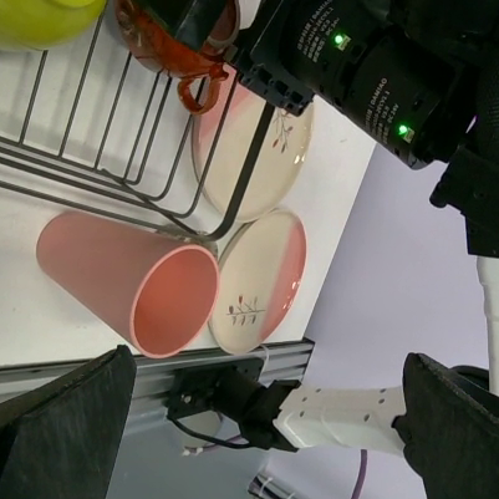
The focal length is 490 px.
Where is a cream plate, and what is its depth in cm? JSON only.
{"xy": [261, 264], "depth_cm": 66.5}
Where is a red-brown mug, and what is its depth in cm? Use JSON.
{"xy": [152, 44], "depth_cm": 32.2}
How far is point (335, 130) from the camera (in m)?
0.703
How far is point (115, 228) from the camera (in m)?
0.364
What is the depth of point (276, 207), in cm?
65.4
